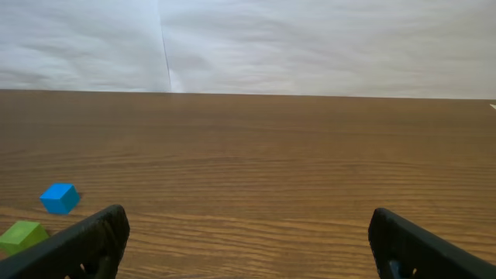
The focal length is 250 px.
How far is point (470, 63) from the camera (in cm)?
55.9
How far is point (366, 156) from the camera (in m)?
0.418
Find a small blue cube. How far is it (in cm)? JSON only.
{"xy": [59, 198], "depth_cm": 30.5}
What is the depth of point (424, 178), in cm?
37.3
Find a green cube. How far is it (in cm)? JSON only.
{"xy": [26, 233], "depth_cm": 26.1}
